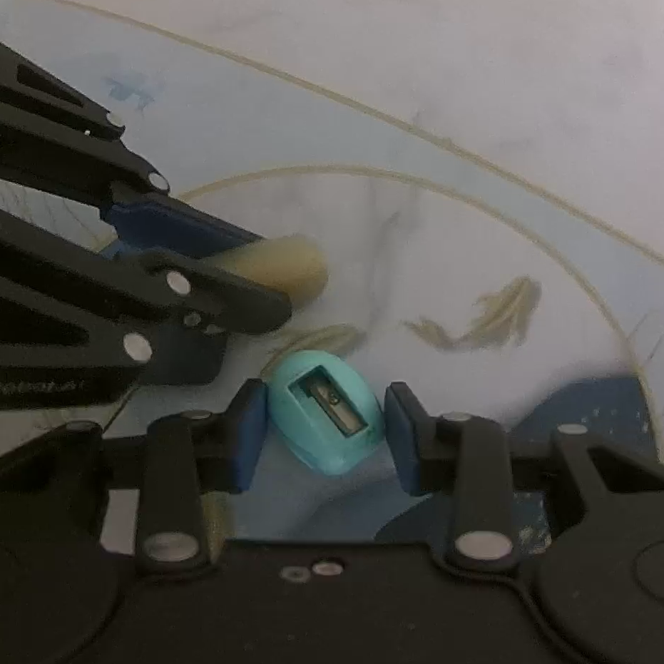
Tell me if the teal pencil sharpener seen at (326,412) would slide into a 8 cm opening without touching the sides.
[A] Yes [B] No
-> [A]
